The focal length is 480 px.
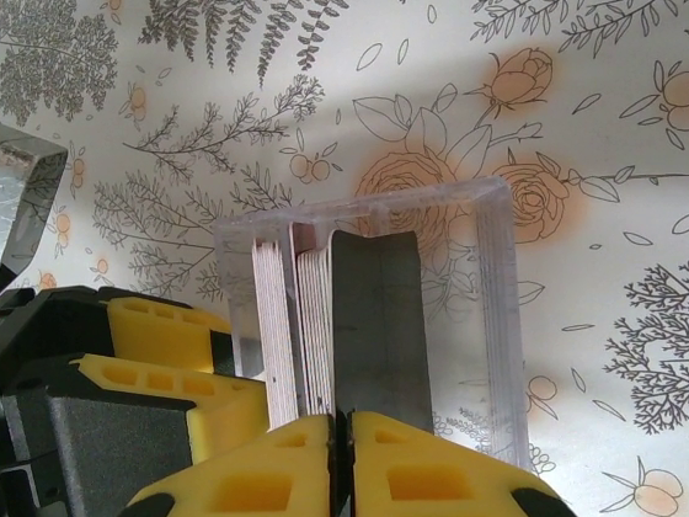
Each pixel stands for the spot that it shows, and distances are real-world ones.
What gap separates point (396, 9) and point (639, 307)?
128 millimetres

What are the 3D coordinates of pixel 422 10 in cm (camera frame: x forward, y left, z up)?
(16.7, -2.7, 8.7)

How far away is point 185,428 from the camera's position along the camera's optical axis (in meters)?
0.134

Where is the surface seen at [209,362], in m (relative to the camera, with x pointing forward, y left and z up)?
(0.197, 0.056, -0.043)

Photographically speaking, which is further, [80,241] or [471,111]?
[80,241]

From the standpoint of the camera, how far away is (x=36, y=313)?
0.164 m

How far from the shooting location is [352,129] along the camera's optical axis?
184 millimetres

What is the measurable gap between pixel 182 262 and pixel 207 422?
114 mm

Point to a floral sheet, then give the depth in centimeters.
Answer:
(577, 106), 14.7 centimeters

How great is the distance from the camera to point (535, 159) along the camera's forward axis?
0.155m

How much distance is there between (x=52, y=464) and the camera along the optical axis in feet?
0.424

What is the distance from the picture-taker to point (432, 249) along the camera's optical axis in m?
0.172

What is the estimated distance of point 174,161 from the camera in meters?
0.231

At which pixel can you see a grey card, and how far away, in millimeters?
(378,328), 128 millimeters

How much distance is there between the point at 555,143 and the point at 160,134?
0.588 feet

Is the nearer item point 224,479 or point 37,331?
point 224,479

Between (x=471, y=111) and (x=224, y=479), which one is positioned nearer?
(x=224, y=479)

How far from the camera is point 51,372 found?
0.432 ft

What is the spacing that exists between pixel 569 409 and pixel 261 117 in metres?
0.161
